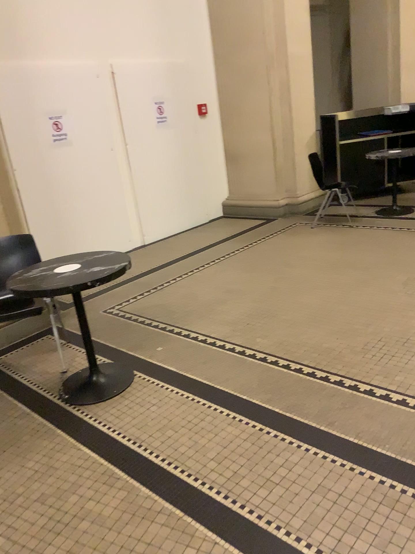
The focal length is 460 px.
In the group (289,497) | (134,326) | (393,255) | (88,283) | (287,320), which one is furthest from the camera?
(393,255)

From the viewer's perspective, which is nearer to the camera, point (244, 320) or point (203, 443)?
point (203, 443)

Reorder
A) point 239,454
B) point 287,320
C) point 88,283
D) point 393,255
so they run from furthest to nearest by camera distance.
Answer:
point 393,255
point 287,320
point 88,283
point 239,454

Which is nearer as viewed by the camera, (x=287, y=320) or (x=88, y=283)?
(x=88, y=283)

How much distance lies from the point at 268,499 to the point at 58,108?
4.32 m

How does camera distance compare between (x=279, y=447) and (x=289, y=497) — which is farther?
(x=279, y=447)

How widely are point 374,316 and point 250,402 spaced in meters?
1.18

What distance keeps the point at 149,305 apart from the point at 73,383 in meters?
1.14

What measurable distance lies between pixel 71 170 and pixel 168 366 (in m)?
2.95

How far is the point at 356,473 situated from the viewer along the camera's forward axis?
5.84 feet

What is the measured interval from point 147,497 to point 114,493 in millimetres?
144

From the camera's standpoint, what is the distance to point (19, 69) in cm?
441

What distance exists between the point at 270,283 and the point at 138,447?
208 cm

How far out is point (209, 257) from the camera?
4793 mm

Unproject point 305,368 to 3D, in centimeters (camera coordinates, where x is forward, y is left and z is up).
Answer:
(257, -55, -54)

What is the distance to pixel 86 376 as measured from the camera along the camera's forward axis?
276 centimetres

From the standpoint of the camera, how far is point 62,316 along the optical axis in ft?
11.8

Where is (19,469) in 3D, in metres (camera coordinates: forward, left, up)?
(2.06, 0.84, -0.89)

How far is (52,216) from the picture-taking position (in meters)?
4.78

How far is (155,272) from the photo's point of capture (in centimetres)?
452

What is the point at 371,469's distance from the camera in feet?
5.87

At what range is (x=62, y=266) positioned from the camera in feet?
8.46

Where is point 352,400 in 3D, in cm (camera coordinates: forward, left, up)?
(222, -71, -63)
